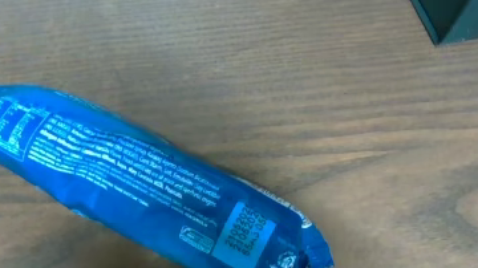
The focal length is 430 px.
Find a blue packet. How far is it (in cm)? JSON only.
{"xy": [214, 223], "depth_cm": 16.5}
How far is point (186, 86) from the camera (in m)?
0.24
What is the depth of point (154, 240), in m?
0.17
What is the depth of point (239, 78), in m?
0.24
